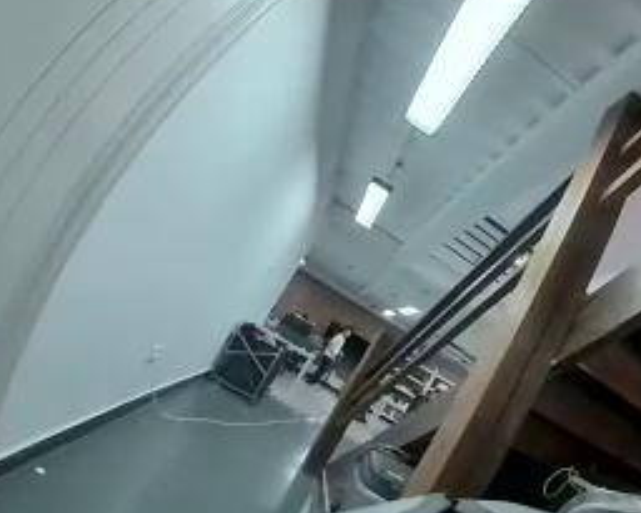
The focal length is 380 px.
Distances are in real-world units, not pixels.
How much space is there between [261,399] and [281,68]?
3232mm

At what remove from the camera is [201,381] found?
3.497 metres

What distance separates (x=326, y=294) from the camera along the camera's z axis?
4563 millimetres

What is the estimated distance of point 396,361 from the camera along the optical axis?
223.1 cm

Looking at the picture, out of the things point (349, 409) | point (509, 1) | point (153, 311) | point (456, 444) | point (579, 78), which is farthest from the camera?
point (349, 409)

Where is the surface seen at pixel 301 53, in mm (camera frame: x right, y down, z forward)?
(-122, -925, 1724)

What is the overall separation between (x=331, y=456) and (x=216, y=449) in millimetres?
922

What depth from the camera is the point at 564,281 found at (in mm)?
922

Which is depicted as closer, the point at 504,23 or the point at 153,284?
the point at 504,23

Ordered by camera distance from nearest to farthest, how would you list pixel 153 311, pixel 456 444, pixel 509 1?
pixel 456 444 < pixel 509 1 < pixel 153 311

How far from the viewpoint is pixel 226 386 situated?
379.4cm

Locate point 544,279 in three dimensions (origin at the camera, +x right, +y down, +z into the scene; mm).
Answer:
(615, 49, 926)

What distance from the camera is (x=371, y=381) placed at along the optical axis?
2524mm

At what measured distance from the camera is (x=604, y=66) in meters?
1.267

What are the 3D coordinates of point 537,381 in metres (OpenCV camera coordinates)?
(0.571, 0.335, 0.862)

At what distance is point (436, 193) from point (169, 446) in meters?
2.805

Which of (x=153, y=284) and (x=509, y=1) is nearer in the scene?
(x=509, y=1)

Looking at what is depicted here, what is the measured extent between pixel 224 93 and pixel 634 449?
2.030 m

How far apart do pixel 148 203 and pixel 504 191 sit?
198.7cm

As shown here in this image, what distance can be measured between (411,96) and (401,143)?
599mm

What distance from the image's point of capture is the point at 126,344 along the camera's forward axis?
5.970ft

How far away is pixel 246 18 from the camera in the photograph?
119.0 centimetres

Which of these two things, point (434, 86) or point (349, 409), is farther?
point (349, 409)
